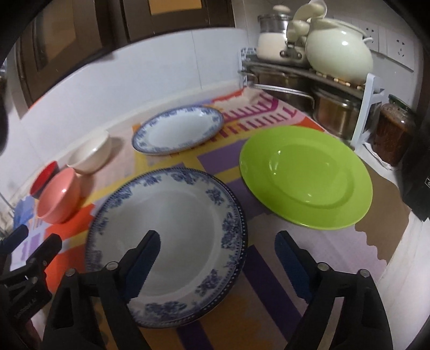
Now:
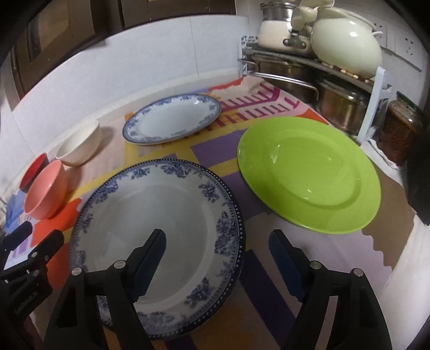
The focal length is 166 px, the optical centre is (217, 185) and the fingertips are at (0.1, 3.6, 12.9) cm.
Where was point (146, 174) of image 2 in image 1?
[158, 182]
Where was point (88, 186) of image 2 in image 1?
[101, 193]
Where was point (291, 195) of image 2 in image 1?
[289, 198]
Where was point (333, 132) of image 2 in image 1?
[328, 139]
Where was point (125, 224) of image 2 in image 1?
[140, 226]
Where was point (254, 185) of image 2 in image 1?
[256, 189]
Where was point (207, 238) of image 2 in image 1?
[214, 235]
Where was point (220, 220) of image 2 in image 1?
[225, 220]
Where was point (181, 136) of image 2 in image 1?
[188, 147]
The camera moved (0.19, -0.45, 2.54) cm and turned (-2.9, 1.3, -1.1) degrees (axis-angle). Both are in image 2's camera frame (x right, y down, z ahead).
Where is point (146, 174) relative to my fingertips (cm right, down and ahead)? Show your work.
In image 1: (158, 182)
Lens distortion: small
With the camera's turn undone = (158, 182) rotated by (2.9, -1.3, 1.1) degrees = (154, 172)
Disparity in x = 154 - 146 = 8 px, too small to triangulate
Depth by eye ≈ 21.0 cm
Right of the camera ≈ -9.6 cm
Down from the camera ≈ -1.4 cm
From the fingertips = (right, down, depth) - fingertips = (-9.6, -1.4, 21.0) - (0.1, 3.6, 12.9) = (-9.7, -5.0, 8.1) cm
If I closed now, would that point be between the fingertips? no
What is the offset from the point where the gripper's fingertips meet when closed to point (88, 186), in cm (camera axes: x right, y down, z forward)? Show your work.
In image 1: (101, 193)
Lens distortion: too large to triangulate
Depth by eye ≈ 22.4 cm
Right of the camera ≈ -22.4 cm
Down from the camera ≈ 0.2 cm
From the fingertips = (right, down, depth) - fingertips = (-22.4, 0.2, 22.4) - (0.1, 3.6, 12.9) = (-22.5, -3.4, 9.5) cm
If I closed now, would that point be between the fingertips? no
